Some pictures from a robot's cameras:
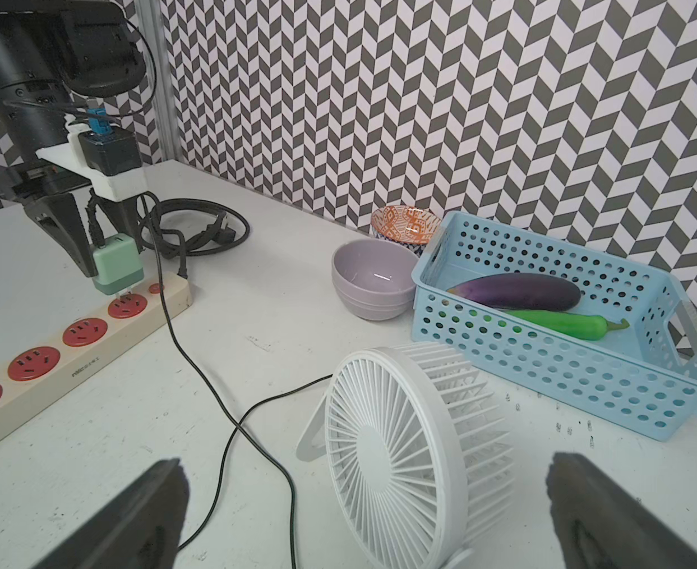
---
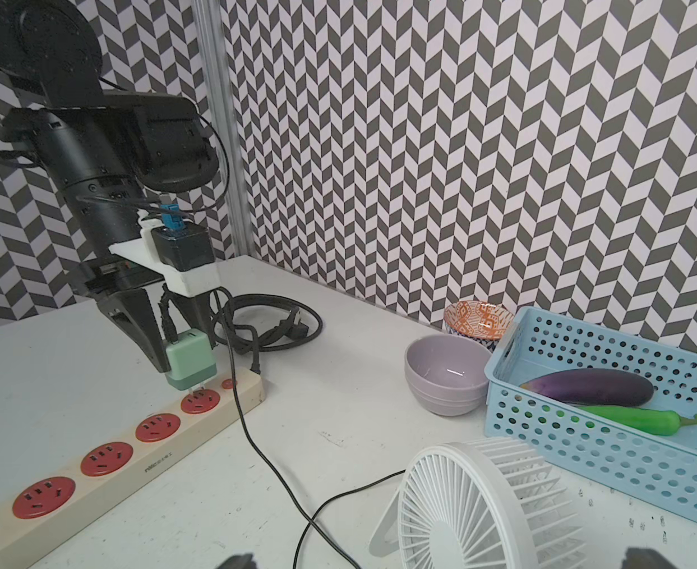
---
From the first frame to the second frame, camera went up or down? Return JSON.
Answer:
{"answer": "up"}
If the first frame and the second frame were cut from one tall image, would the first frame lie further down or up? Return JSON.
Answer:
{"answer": "down"}
